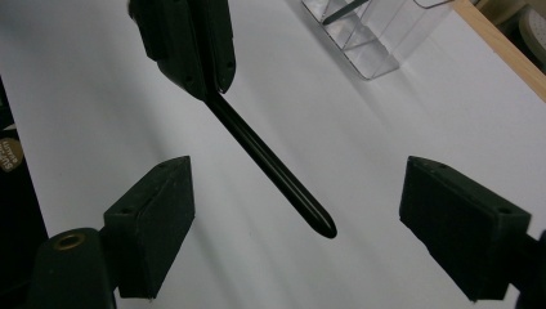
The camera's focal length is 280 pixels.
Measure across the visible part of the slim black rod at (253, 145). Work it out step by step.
Actual size ≈ 7.2 cm
Endpoints: (208, 95), (334, 236)
Size in the image = √((334 − 208)² + (236 − 95)²) = 189 px
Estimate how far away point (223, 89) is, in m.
0.12
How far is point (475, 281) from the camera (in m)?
0.07
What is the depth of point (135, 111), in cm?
21.6
